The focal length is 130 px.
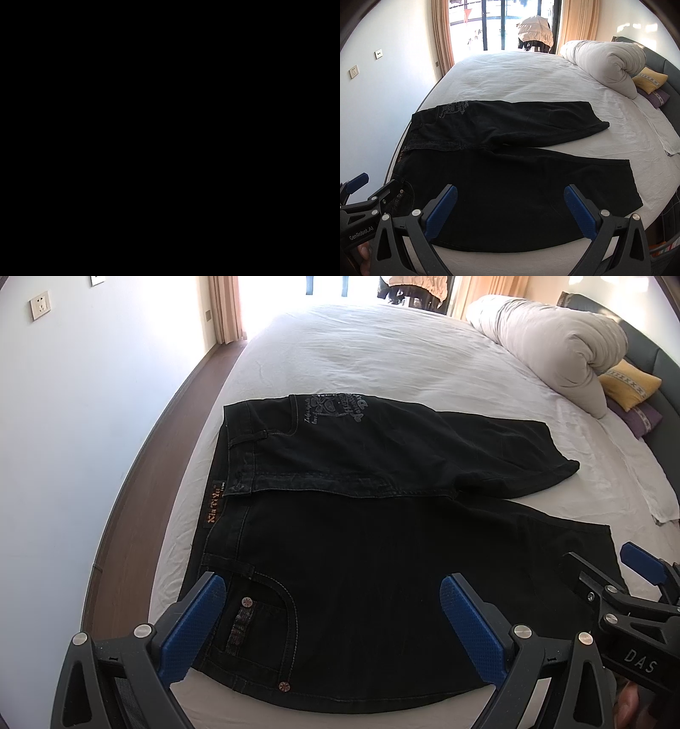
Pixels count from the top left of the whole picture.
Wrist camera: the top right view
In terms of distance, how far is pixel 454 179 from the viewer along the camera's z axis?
10.19 inches

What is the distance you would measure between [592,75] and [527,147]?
97.8 centimetres

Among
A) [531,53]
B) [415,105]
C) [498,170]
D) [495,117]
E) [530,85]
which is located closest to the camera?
[498,170]

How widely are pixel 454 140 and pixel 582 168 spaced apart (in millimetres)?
337

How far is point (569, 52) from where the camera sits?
102.2cm

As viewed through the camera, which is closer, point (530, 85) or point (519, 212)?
point (519, 212)

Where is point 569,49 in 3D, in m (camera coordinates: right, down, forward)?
(0.633, -1.046, 1.005)

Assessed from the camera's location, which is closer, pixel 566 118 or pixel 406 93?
pixel 566 118

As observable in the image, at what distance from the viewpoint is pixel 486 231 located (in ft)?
0.663

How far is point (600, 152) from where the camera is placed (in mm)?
348

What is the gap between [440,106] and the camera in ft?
1.329

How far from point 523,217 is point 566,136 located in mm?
260

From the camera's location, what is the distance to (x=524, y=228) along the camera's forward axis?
209mm

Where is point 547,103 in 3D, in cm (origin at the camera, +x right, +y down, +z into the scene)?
(14.7, -17.2, 47.5)

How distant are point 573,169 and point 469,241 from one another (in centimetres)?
28.1

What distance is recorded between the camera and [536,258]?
0.575 ft

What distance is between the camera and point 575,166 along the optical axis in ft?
0.986
